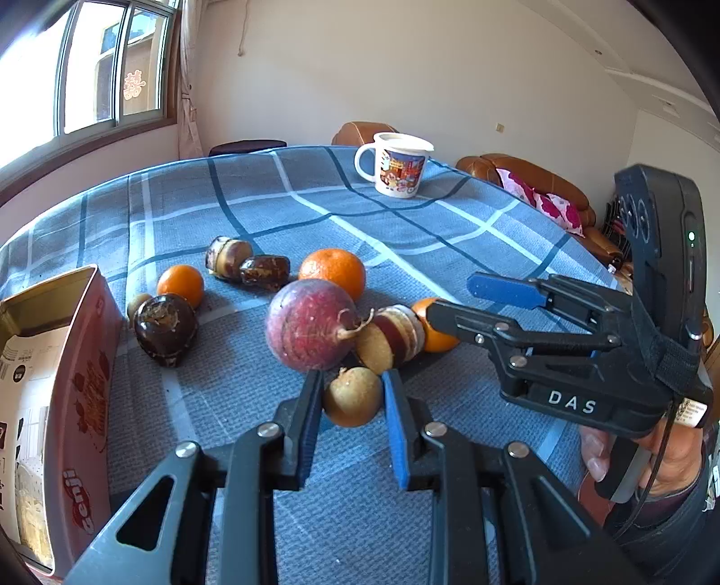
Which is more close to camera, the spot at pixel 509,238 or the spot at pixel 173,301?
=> the spot at pixel 173,301
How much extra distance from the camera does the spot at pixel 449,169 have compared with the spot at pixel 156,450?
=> 36.2 cm
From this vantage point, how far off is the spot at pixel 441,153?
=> 227.3 cm
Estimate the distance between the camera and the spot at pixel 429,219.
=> 37.4 cm
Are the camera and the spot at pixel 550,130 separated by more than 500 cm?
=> no
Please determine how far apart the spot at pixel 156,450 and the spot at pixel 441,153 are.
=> 285.3 cm
